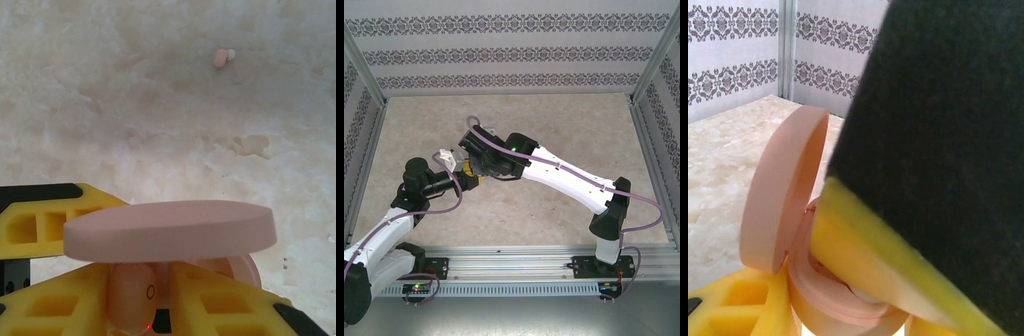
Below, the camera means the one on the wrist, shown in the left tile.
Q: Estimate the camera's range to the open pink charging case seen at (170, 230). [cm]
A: 6.1 centimetres
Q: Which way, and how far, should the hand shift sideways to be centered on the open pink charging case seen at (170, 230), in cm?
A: right 0.6 centimetres
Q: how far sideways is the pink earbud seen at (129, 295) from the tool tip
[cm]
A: left 0.3 centimetres
